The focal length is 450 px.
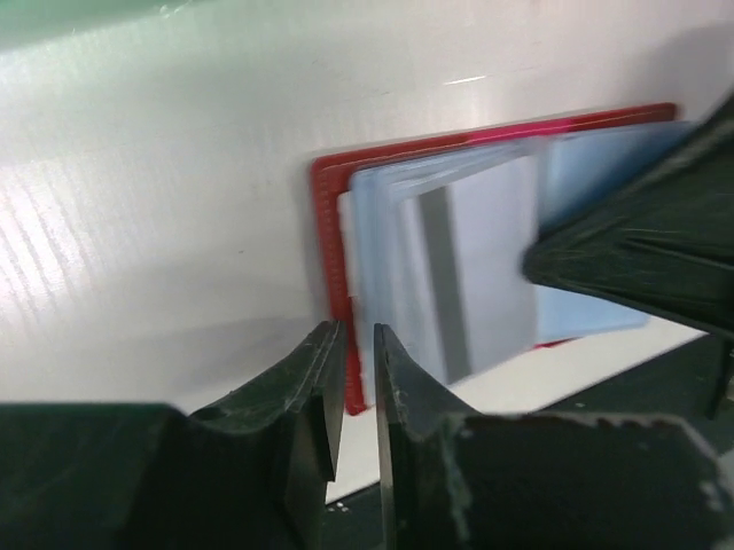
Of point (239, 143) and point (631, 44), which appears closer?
point (239, 143)

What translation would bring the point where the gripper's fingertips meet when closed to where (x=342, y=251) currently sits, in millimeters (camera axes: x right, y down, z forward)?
(-4, -27, 6)

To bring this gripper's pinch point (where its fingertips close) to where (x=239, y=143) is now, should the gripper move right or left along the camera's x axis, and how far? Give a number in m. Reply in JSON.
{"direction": "left", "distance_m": 0.034}

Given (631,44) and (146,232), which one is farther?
(631,44)

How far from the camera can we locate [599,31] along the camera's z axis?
15.5 cm

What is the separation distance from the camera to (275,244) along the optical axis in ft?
0.487

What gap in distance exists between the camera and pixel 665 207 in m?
0.146

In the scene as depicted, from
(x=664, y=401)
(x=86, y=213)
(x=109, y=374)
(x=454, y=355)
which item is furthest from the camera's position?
(x=664, y=401)

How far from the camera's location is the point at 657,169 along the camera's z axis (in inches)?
5.97

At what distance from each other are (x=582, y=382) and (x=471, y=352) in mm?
95

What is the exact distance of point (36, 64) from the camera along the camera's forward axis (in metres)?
0.108

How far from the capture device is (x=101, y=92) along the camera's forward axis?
0.377 ft

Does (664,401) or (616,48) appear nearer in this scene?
(616,48)

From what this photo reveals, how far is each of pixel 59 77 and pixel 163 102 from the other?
0.025 metres

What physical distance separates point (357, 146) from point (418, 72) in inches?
1.20

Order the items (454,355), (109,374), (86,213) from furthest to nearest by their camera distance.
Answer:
(454,355) > (109,374) > (86,213)

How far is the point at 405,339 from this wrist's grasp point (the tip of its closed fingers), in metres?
0.028

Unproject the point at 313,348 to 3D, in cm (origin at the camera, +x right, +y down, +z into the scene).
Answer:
(-1.3, 1.6, 11.0)

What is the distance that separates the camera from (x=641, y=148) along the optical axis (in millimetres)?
171

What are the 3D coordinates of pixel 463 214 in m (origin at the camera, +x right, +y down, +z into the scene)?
(0.034, -0.024, 0.157)

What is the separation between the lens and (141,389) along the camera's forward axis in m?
0.154

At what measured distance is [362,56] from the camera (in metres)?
0.133

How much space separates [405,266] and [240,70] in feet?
0.265

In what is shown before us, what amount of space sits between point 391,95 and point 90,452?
13.5 centimetres

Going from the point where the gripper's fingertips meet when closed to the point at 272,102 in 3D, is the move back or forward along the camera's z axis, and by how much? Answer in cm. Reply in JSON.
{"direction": "back", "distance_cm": 1.9}

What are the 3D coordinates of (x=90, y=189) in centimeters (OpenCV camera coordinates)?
(-7.9, -2.7, 12.4)

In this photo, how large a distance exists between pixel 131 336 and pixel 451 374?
0.123m
